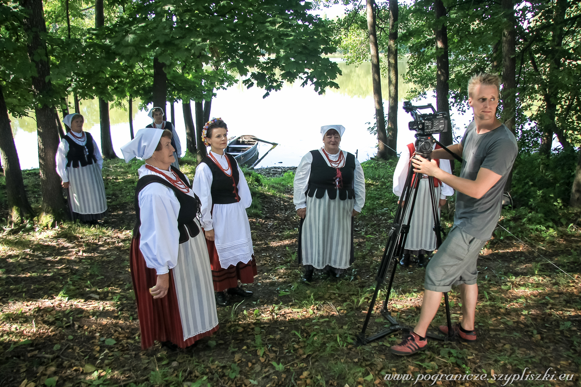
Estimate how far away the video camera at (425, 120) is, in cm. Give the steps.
Endpoints: (407, 112), (446, 112)
Real span ≈ 27.2 cm
Span in pixels = 446 − 407 = 39 px
Focal length ≈ 400 px
Distance from the camera = focal length × real span ÷ span in pixels = 400 × 27.2 ÷ 39 = 279.0 cm
